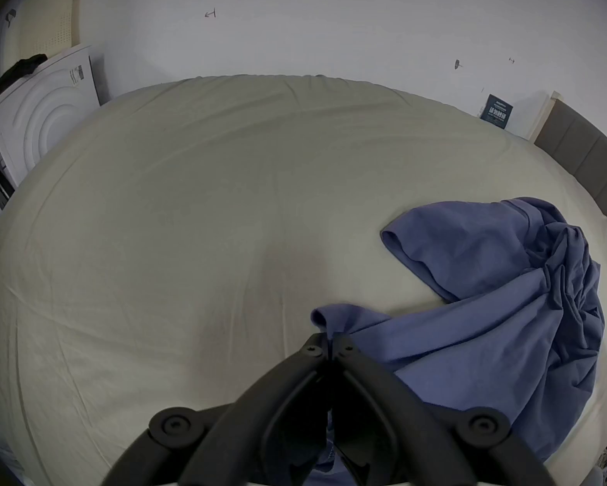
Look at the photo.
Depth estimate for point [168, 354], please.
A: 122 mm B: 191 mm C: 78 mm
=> A
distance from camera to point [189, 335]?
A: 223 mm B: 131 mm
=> B
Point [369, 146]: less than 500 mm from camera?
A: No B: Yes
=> B
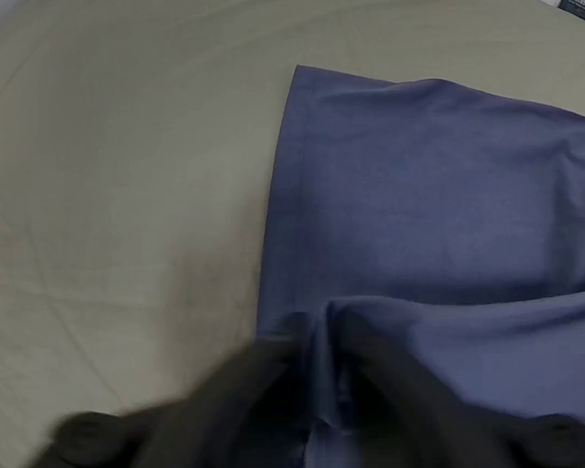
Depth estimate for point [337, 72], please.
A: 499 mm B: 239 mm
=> B
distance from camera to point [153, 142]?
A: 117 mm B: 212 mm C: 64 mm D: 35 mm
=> B
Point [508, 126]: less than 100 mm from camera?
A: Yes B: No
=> B
